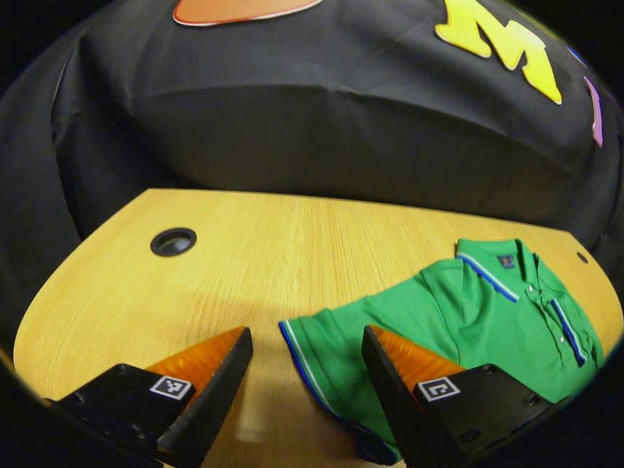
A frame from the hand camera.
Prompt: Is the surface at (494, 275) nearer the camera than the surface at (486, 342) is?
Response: No.

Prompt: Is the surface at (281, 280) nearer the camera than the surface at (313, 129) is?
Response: Yes.

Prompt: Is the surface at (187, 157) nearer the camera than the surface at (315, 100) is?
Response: No.

